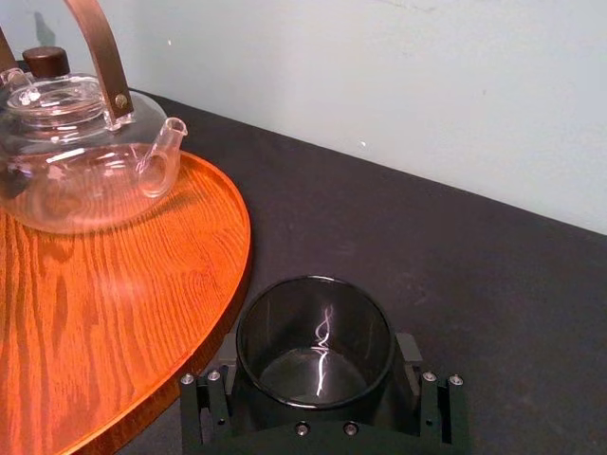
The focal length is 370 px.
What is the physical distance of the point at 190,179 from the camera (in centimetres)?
36.2

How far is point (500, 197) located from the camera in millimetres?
355

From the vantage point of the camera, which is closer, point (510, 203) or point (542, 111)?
point (542, 111)

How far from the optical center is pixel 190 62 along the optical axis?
0.483 metres

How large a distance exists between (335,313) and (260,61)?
1.108 ft

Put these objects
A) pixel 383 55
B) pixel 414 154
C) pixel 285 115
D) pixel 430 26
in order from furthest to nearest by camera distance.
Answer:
pixel 285 115 > pixel 414 154 > pixel 383 55 > pixel 430 26

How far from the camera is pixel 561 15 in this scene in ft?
0.866

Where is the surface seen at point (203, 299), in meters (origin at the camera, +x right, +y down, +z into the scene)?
(-0.067, 0.044, 0.247)

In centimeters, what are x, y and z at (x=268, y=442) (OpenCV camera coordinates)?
(-1.2, 6.7, 11.9)

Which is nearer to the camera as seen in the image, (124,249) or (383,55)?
(124,249)

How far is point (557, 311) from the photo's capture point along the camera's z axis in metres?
0.250

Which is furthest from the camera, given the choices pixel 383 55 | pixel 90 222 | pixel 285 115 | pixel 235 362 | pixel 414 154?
pixel 285 115

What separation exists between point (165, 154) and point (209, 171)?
9.2cm

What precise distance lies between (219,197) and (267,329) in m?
0.184

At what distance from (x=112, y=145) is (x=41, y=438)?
0.606 feet

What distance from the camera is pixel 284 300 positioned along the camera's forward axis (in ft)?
0.610

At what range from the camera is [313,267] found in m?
0.278

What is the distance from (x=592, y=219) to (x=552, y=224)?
0.108 feet

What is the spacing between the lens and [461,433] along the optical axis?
0.442 ft

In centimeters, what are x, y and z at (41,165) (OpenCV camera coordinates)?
(-18.5, -4.8, 25.9)

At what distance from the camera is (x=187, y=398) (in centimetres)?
14.4

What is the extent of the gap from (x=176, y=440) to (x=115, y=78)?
225 millimetres

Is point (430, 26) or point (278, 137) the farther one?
point (278, 137)
